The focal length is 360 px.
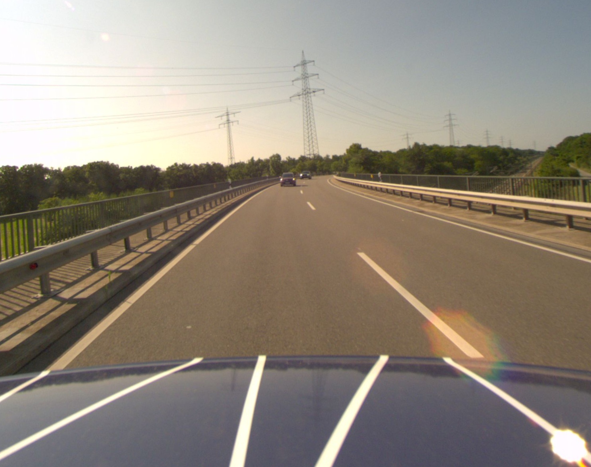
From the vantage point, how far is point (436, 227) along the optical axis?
34.6 feet

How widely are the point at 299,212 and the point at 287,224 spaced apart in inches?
124

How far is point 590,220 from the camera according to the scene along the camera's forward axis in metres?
7.35

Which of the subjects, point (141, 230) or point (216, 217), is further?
point (216, 217)

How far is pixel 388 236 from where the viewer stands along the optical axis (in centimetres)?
918

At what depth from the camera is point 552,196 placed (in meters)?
9.93

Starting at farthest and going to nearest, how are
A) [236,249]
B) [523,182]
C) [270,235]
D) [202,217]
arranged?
[202,217]
[523,182]
[270,235]
[236,249]

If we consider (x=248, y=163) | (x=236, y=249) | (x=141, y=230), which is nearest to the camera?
(x=141, y=230)

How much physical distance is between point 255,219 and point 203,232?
2954mm

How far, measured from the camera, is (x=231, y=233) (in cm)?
1016

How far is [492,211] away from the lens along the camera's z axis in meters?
10.9

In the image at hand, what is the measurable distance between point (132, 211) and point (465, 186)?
11.8m

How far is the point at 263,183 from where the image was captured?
139 feet

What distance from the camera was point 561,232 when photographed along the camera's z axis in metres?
8.73

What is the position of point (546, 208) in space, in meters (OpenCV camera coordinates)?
(5.30, -0.59, 8.27)

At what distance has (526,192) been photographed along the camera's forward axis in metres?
11.0

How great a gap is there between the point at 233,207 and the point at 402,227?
30.2ft

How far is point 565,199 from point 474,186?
401 centimetres

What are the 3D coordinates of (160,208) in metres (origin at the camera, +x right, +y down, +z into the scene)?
(-4.66, -0.82, 11.94)

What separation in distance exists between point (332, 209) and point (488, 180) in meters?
5.88

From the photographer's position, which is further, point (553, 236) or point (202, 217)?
point (202, 217)

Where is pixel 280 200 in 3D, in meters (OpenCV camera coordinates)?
(-0.98, -1.92, 20.81)

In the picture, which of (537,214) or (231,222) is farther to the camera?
(231,222)
